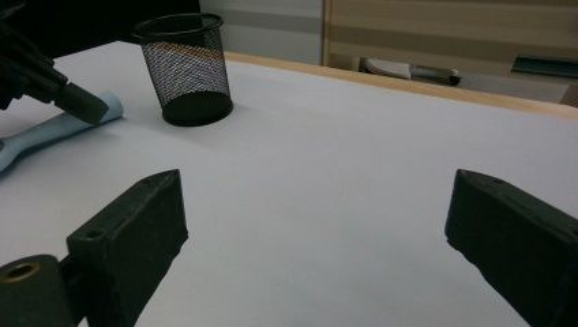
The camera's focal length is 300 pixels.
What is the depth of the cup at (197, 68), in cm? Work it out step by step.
Physical size ≈ 7.7 cm
Edge pixels: (149, 74), (225, 65)
Apparent size = √((225 − 149)² + (74 − 65)²) = 77 px
Depth = focal length × physical size / apparent size = 300 × 7.7 / 77 = 30.0 cm
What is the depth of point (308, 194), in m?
0.231
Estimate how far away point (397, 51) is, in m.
1.350
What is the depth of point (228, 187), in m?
0.241
